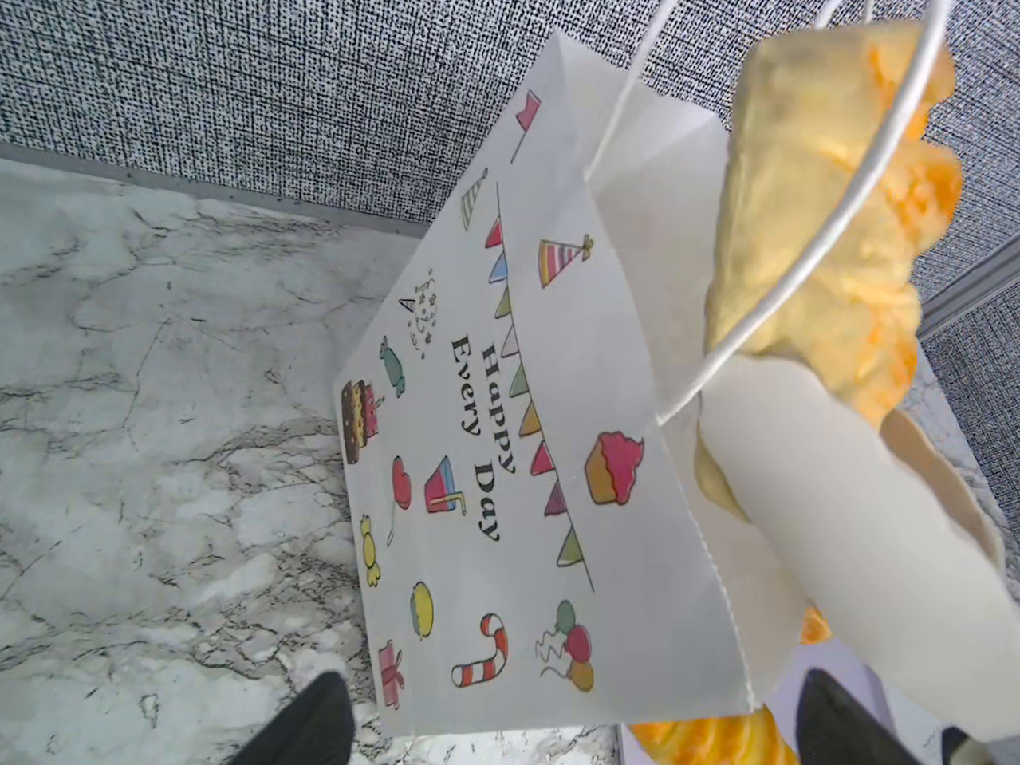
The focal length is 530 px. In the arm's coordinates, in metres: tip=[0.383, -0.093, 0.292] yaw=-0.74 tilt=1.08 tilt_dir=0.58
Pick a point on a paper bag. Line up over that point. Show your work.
Paper bag: at (571, 594)
Going straight down, the gripper lands at: (361, 743)
Offset right in the picture ≈ 0.029 m
Offset up in the picture ≈ 0.032 m
Picture right, in the arm's axes = (cos(yaw), sin(yaw)) = (cos(-0.74), sin(-0.74)) = (0.738, -0.674)
Picture up, in the arm's axes = (-sin(yaw), cos(yaw)) = (0.674, 0.738)
Move = offset right · picture right + offset up · picture up = 0.029 · (0.738, -0.674) + 0.032 · (0.674, 0.738) = (0.043, 0.004) m
New position = tip + move = (0.383, -0.093) + (0.043, 0.004) = (0.426, -0.089) m
Distance to move = √(0.043² + 0.004²) = 0.043 m
Lined up already (within 0.02 m)? 0.043 ≥ 0.02, so no
